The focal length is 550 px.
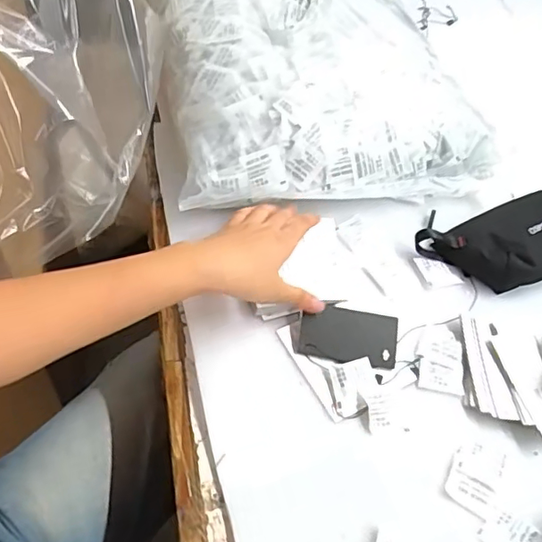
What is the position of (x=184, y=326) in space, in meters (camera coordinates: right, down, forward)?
(-0.082, 0.053, 0.510)

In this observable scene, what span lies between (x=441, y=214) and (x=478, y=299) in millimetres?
114

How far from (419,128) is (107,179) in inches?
13.12

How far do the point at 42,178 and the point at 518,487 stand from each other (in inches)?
18.74

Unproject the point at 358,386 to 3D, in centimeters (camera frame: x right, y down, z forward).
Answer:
(7.7, 10.2, 48.8)

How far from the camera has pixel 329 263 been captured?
0.550 meters

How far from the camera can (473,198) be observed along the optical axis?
64.6 centimetres

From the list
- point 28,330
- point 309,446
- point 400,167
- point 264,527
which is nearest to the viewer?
point 28,330

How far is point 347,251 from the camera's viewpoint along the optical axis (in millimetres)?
584

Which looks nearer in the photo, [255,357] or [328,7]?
[255,357]

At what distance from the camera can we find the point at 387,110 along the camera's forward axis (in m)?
0.595

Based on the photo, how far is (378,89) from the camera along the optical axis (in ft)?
1.975

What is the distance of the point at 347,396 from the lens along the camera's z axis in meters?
0.483

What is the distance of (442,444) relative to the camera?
18.59 inches

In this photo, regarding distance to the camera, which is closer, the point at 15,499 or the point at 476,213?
the point at 15,499

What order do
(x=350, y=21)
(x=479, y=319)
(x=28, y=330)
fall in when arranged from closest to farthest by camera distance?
1. (x=28, y=330)
2. (x=479, y=319)
3. (x=350, y=21)

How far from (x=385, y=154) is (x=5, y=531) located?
1.658ft

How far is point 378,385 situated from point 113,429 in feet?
0.840

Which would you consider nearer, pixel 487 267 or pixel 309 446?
pixel 309 446

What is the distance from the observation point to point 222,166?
56.4cm

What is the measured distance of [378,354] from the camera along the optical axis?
50.9 centimetres

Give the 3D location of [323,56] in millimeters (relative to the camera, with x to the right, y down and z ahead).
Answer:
(57, -238, 628)

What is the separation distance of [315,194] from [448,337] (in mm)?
197
